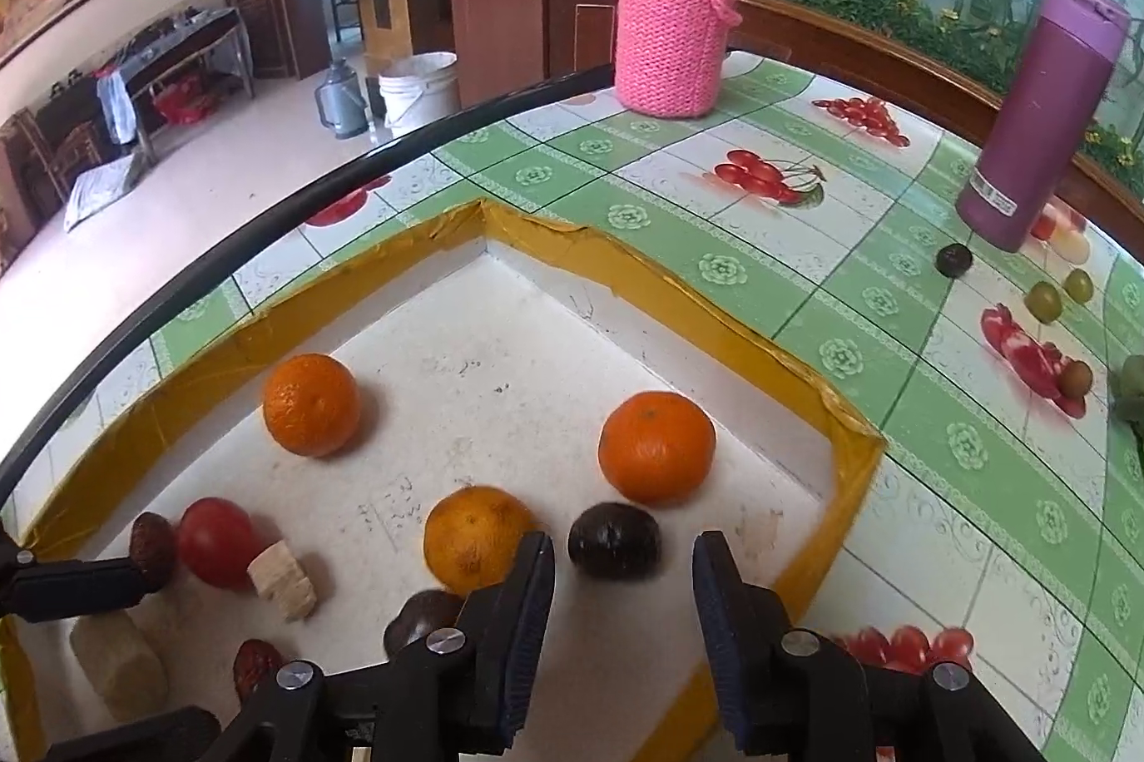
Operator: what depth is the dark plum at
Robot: Approx. 13.4 centimetres.
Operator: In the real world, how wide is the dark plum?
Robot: Approx. 2.6 centimetres.
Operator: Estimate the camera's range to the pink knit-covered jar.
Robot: Approx. 25.6 centimetres.
